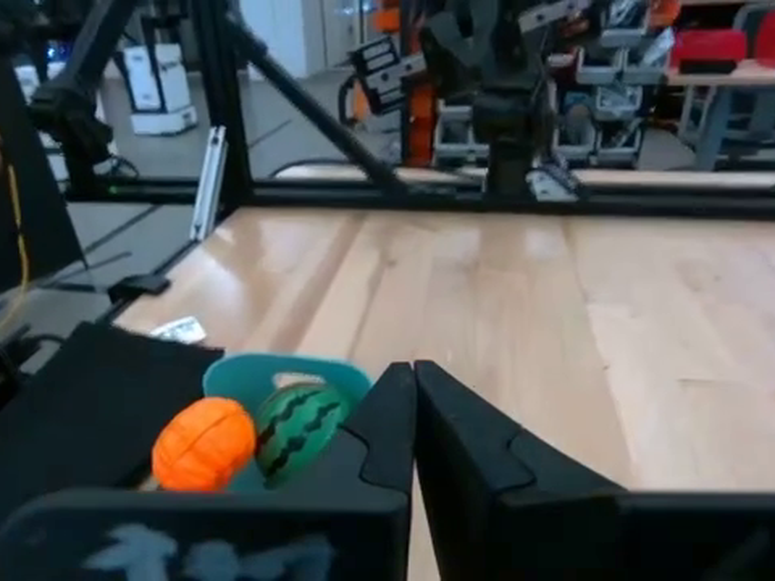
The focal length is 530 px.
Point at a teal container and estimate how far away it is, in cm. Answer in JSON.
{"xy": [244, 376], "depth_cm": 32.3}
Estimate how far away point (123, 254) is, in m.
2.516
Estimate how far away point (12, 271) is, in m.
2.267
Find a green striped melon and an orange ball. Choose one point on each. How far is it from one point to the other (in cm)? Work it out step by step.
Green striped melon: pixel (301, 413), depth ≈ 27.5 cm
Orange ball: pixel (204, 446), depth ≈ 24.7 cm
Offset across the image ≈ 4.4 cm
Depth offset = 27.5 − 24.7 = 2.8 cm
Distance = √(offset across the image² + depth offset²) = √(4.4² + 2.8²) = 5.2 cm
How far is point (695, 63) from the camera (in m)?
1.903
